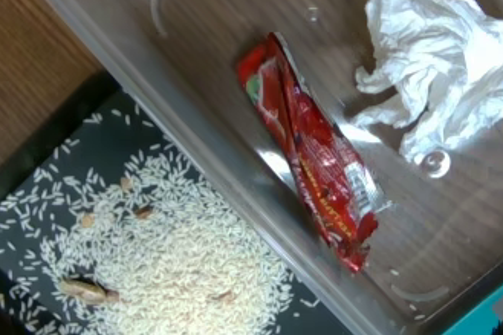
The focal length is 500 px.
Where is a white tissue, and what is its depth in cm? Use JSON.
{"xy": [459, 68], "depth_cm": 24.5}
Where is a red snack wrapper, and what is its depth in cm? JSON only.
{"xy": [340, 193], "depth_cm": 28.3}
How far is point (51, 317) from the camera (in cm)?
31.6
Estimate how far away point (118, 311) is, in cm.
31.7
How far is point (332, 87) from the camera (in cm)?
29.8
